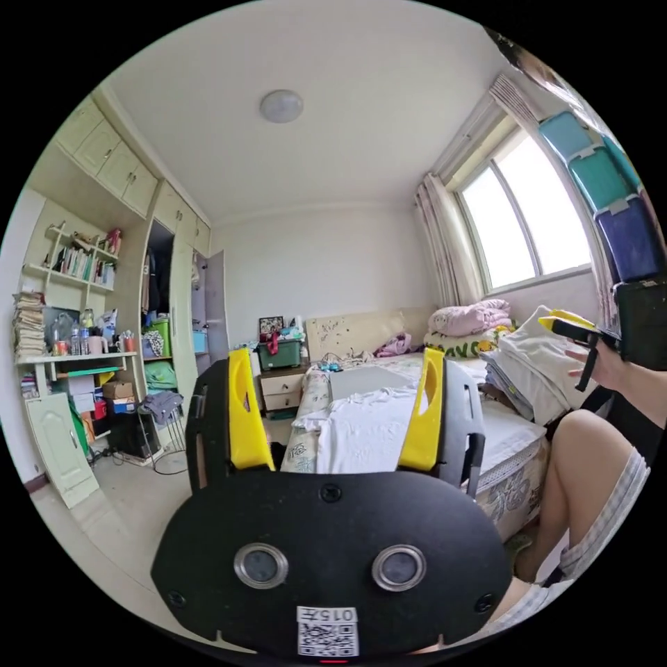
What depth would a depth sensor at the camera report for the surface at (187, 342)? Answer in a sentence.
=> The camera sees the surface at (187, 342) at a depth of 2.08 metres.
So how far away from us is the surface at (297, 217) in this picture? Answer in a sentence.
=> The distance from the camera to the surface at (297, 217) comes out to 2.85 metres.
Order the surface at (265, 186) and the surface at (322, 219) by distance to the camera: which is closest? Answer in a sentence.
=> Looking at the surface at (265, 186) and the surface at (322, 219), the camera sits closer to the surface at (265, 186).
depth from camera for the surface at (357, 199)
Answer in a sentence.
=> From the viewpoint of this photo, the surface at (357, 199) is 2.85 metres away.
